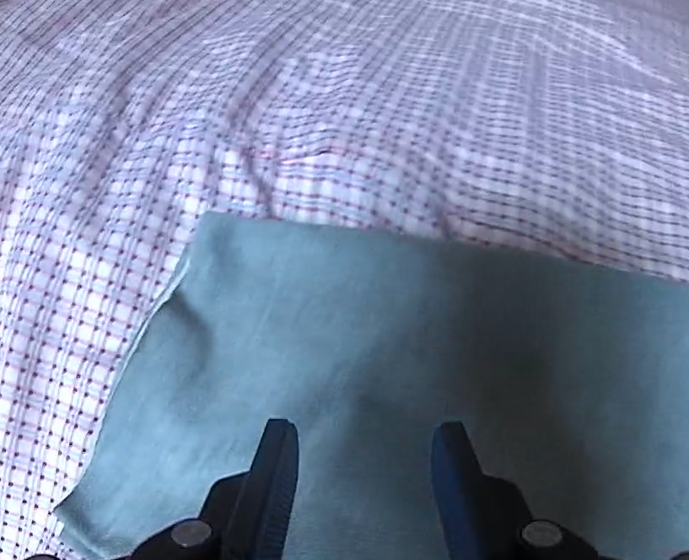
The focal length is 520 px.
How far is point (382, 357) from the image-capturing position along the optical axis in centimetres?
17.2

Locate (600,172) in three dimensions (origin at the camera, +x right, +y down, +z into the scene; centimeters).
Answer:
(11.8, -5.1, 21.5)

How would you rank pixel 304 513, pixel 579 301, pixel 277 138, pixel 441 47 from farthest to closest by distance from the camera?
pixel 441 47 > pixel 277 138 > pixel 579 301 > pixel 304 513

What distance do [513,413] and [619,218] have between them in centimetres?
10.4

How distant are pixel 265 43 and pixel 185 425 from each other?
207 mm

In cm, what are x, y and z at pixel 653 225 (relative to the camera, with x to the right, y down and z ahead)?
(13.7, -2.5, 19.9)

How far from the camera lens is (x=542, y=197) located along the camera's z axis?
0.670 ft

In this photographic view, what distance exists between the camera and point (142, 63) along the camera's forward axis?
9.64 inches

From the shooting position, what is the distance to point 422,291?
18.3 centimetres

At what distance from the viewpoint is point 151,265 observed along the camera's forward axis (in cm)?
19.5

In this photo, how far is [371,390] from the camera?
0.546 feet

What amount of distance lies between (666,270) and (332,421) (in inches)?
5.89

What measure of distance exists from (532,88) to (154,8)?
0.784 ft

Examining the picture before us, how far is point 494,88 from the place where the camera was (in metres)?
0.251

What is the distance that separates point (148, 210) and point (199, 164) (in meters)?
0.030

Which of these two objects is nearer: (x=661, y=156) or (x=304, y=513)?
(x=304, y=513)

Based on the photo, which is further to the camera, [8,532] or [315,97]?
[315,97]

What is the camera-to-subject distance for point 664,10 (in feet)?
1.269

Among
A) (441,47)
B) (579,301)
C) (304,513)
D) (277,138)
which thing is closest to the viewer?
(304,513)

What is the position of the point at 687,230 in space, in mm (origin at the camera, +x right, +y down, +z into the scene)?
(155, -24, 197)

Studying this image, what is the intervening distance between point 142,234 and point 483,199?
139mm

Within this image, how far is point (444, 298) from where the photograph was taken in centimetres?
18.1
